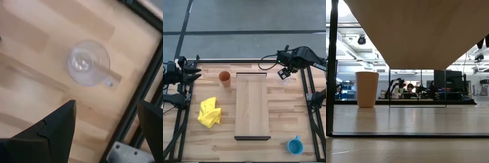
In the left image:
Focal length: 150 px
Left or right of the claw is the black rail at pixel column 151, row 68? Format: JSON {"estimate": "right"}
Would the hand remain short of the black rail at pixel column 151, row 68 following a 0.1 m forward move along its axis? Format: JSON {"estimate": true}
